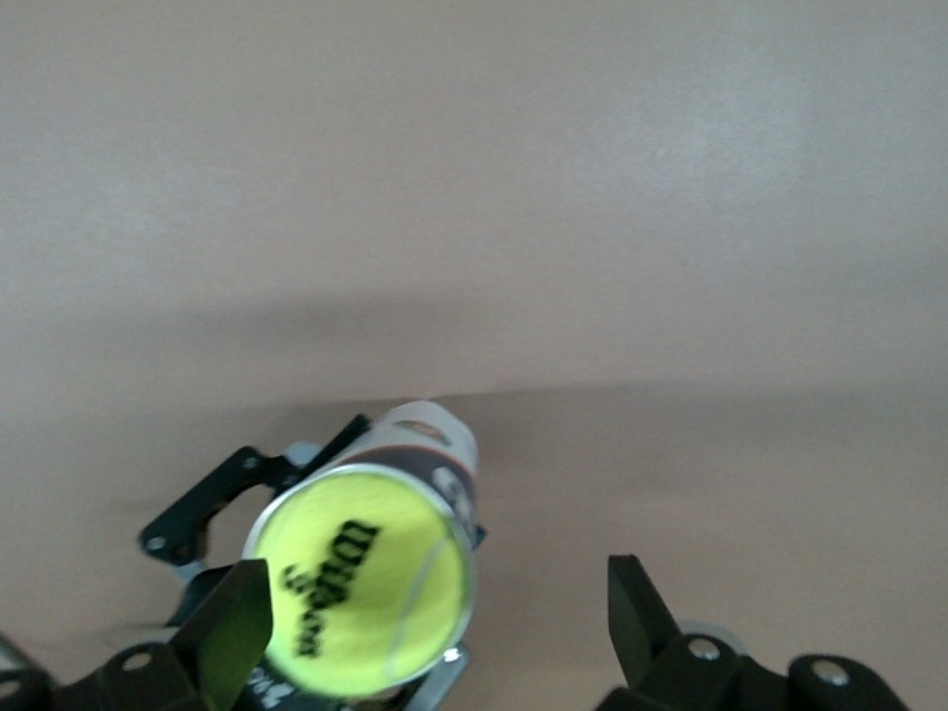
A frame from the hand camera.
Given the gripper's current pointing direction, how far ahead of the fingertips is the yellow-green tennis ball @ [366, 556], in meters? Around 0.026 m to go.
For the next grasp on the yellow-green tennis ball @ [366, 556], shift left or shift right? The yellow-green tennis ball @ [366, 556]? left.
